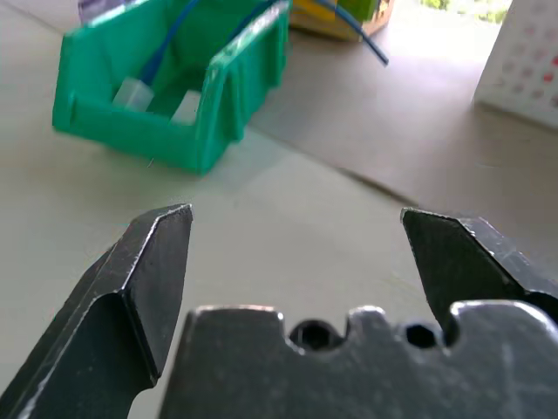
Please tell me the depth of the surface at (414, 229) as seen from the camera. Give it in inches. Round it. About 4 inches
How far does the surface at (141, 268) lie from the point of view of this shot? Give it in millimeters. About 66 millimeters
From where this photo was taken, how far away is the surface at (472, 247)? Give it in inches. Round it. About 3 inches
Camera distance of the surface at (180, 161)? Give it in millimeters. About 236 millimeters
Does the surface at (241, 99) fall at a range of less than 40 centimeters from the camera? Yes
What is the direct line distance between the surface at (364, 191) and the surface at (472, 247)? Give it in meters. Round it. About 0.19 meters
